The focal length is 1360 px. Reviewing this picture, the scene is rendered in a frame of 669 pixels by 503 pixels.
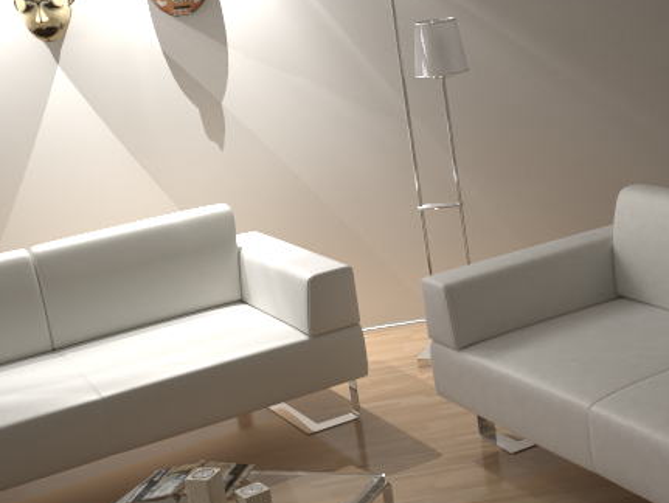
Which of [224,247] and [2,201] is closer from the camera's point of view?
[224,247]

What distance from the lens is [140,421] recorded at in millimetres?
4380

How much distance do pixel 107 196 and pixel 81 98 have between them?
417 millimetres

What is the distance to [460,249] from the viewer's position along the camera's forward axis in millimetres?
5780

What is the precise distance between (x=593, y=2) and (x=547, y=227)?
3.20ft

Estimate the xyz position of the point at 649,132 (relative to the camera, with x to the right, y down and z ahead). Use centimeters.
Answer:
(133, -50, 566)

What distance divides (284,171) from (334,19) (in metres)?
0.67

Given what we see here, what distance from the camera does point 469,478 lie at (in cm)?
421

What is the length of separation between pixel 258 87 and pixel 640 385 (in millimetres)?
2539

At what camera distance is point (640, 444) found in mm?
3370

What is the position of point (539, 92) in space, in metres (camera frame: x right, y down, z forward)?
(0.86, -0.66, 5.62)

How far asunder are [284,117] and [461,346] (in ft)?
5.85

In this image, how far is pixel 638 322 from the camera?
161 inches

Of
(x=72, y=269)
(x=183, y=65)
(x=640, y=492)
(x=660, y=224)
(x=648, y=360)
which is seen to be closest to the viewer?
(x=640, y=492)

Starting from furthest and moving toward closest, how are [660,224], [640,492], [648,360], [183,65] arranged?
[183,65] > [660,224] > [648,360] > [640,492]

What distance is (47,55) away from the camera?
5603 mm

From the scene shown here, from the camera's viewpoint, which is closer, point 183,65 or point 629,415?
point 629,415

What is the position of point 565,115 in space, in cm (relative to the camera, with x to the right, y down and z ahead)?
(97, -57, 564)

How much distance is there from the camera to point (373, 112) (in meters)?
5.65

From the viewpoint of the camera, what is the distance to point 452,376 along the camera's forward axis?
4.25 meters

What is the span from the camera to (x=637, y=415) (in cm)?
343

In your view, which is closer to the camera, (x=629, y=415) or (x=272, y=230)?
(x=629, y=415)

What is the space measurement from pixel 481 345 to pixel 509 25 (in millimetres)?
1860
